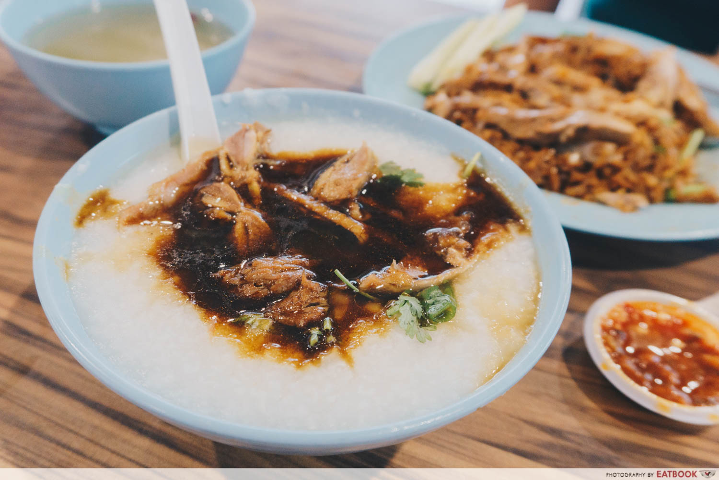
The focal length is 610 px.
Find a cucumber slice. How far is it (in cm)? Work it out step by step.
Pixel: (438, 57)
Edge pixels: (411, 87), (473, 18)
Apparent size = √((473 - 411)² + (87 - 18)²) = 93 px
True size ≈ 5.7 cm
Distance from the camera = focal length · true size / apparent size = 610 · 5.7 / 93 = 37.4 cm
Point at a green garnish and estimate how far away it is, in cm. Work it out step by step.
Pixel: (423, 311)
Edge pixels: (398, 321), (454, 298)
Apparent size = √((454 - 398)² + (321 - 298)²) = 61 px
True size ≈ 1.9 cm
Distance from the camera = focal length · true size / apparent size = 610 · 1.9 / 61 = 19.0 cm
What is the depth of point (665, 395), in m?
0.217
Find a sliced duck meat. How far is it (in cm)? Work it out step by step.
Pixel: (558, 124)
Edge pixels: (477, 118), (635, 131)
Apparent size = √((635 - 477)² + (131 - 118)²) = 159 px
True size ≈ 8.1 cm
Distance from the camera = focal length · true size / apparent size = 610 · 8.1 / 159 = 31.1 cm
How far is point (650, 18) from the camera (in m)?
0.549
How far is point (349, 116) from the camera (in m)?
0.257
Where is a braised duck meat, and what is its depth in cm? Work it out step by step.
Pixel: (265, 275)
Edge pixels: (222, 282), (307, 269)
Apparent size = √((307 - 222)² + (282 - 269)²) = 86 px
True size ≈ 2.7 cm
Distance from the camera = focal length · true size / apparent size = 610 · 2.7 / 86 = 19.2 cm
